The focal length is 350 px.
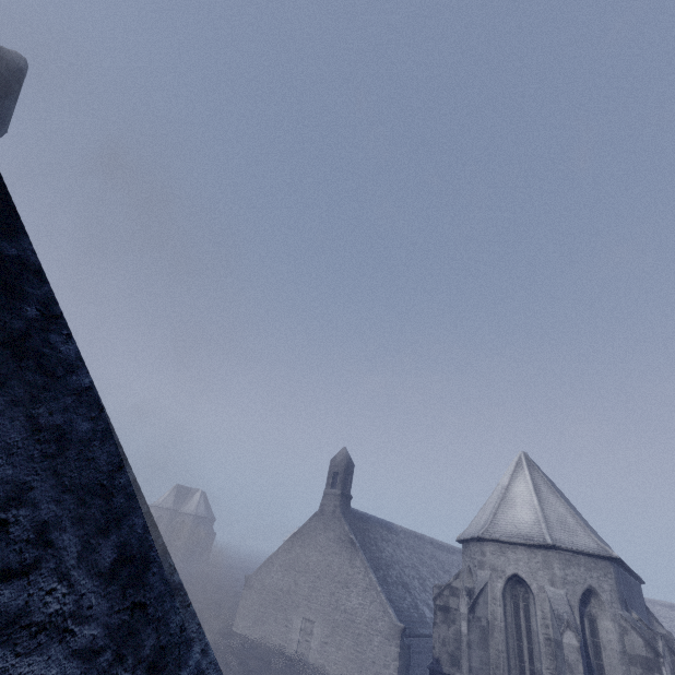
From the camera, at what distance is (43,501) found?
1237 mm

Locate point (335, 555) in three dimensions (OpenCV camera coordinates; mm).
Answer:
(-102, 14598, 23538)

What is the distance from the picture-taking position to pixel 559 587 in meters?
13.5

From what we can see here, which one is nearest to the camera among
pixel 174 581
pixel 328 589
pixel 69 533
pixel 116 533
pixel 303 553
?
pixel 69 533

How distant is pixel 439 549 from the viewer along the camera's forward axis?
3508 cm

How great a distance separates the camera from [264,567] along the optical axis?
2650 cm

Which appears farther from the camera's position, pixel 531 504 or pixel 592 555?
pixel 531 504

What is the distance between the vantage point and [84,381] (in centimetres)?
148

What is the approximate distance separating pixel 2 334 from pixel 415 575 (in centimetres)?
3108

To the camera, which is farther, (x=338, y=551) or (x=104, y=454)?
(x=338, y=551)

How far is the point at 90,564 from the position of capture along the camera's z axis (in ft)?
4.22

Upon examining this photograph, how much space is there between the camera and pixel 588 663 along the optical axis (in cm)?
1281

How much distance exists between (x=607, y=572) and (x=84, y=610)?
19355 millimetres

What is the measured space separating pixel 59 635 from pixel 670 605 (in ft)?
264

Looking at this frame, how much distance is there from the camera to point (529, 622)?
13.8 meters

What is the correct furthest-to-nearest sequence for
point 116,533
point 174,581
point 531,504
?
point 531,504 → point 174,581 → point 116,533

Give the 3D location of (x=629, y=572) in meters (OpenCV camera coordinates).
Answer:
(14.01, 11.27, 16.82)

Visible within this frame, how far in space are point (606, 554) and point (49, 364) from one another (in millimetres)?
19837

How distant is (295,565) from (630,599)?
757 inches

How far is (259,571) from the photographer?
26577 mm

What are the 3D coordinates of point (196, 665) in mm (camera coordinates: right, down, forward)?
(-603, 1400, 1502)

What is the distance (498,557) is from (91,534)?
59.3 feet

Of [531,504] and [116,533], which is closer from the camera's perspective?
[116,533]
